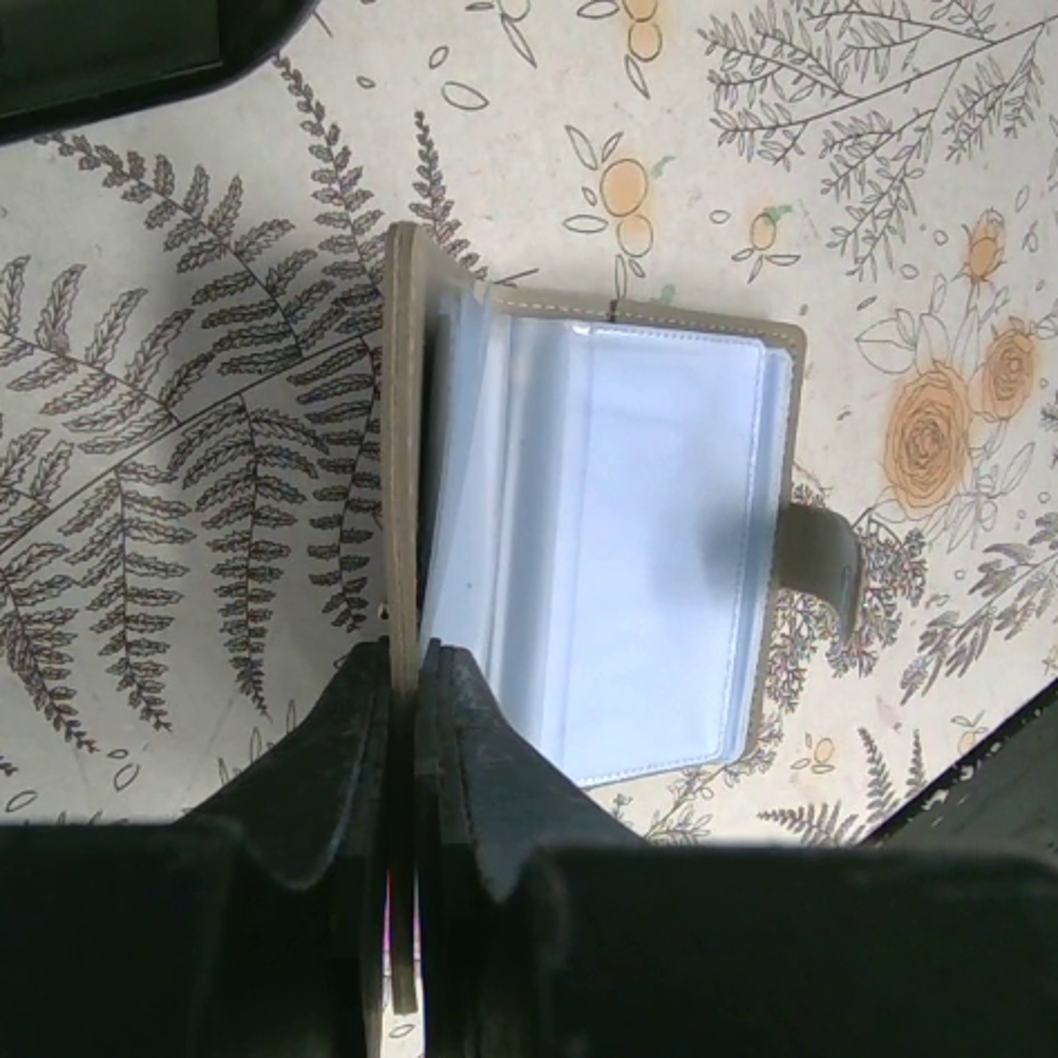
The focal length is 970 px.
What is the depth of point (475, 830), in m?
0.08
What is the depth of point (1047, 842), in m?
0.34
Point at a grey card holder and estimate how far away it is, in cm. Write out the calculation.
Position in the image: (600, 535)
Edges: (622, 303), (622, 777)
Size in pixels = 777 - 303 = 474 px
Actual size ≈ 10.5 cm
Depth = focal length · actual size / size in pixels = 970 · 10.5 / 474 = 21.5 cm
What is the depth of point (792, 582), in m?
0.23
